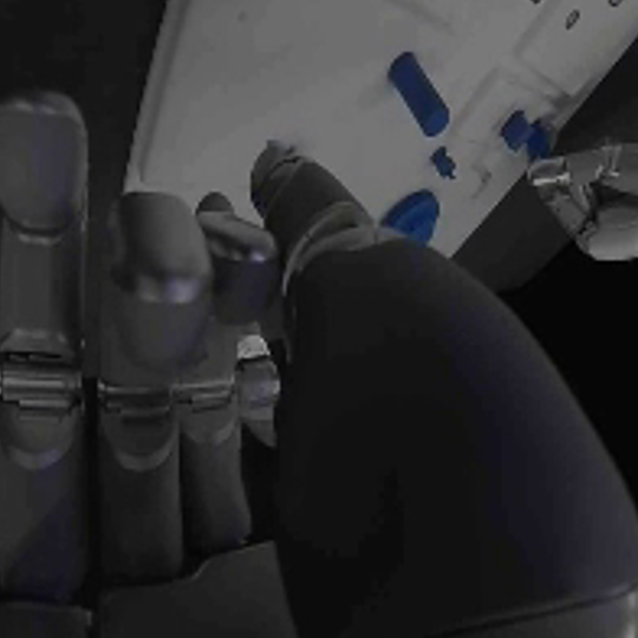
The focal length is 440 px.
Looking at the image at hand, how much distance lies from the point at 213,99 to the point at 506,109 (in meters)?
0.242

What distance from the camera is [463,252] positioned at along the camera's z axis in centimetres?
51.4

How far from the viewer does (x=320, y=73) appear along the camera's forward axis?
7.69 inches

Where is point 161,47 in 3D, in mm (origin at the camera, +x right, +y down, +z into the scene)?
(-65, -88, 157)

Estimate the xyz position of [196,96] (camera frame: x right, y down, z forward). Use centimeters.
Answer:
(-5.2, -7.5, 17.1)

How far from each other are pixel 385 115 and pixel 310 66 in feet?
0.231

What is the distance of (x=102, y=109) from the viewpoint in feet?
0.565

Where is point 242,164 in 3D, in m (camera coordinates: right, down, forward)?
(-0.040, -0.064, 0.218)

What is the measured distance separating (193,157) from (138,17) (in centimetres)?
6.0

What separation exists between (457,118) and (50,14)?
0.260 meters

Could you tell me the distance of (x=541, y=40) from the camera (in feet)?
0.855

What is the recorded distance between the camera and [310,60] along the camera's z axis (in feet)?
0.613

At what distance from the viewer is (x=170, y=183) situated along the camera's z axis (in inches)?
7.99

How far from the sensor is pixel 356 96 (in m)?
0.219

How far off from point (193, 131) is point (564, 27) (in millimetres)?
264

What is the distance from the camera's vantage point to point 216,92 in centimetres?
17.5

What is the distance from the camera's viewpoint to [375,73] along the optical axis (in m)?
0.213
